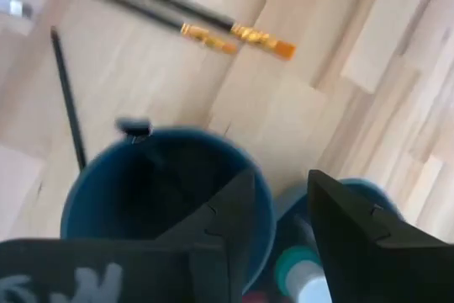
the brush near (250, 34) left-right relation to gripper: Left.
the brush near (250, 34) height off gripper centerline, wrist view: Up 6.9 cm.
remaining stroke from the fingertips to the brush near (250, 34): 15.7 cm.
